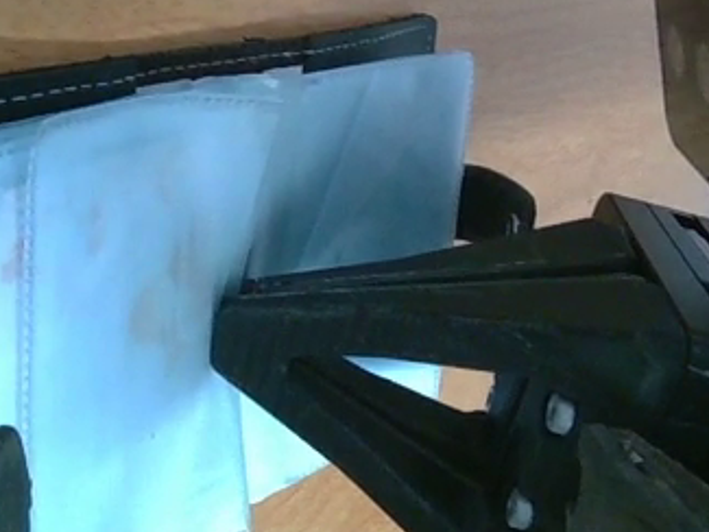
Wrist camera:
Operator: Is the distance from the camera to point (371, 136) smaller than the distance from the camera to point (409, 332)?
(1) Yes (2) No
Robot: 2
Operator: Is the distance from the camera to point (75, 131) smaller than the distance from the camera to point (579, 308)?
(1) Yes (2) No
Robot: 1
Operator: Is the distance from the camera to point (304, 328) smaller than the distance from the camera to point (33, 33)?
(1) Yes (2) No
Robot: 2
Operator: Tell me if point (112, 254) is beyond 5.4 cm from the camera.
(1) No (2) Yes
Robot: 2
